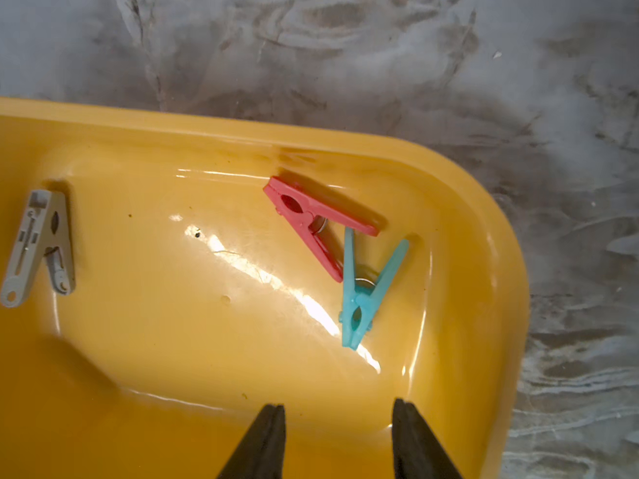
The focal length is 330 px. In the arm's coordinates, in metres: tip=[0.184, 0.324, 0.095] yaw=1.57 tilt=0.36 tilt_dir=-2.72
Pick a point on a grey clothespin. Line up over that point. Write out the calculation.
Grey clothespin: pixel (38, 248)
Spot straight below the gripper: (362, 326)
Offset right in the image: about -0.161 m
Offset up in the image: about 0.033 m
Image right, in the arm's axes = (cos(yaw), sin(yaw)) = (cos(1.57), sin(1.57)) = (0.001, 1.000)
Image up, in the arm's axes = (-sin(yaw), cos(yaw)) = (-1.000, 0.001)
Move = offset right * image right + offset up * image up = -0.161 * (0.001, 1.000) + 0.033 * (-1.000, 0.001) = (-0.033, -0.161) m
Goal = tip + move = (0.184, 0.324) + (-0.033, -0.161) = (0.151, 0.163) m
Length of the move = sqrt((-0.033)^2 + (-0.161)^2) = 0.164 m
Lined up before the move (within 0.02 m)? 0.164 >= 0.02, so no
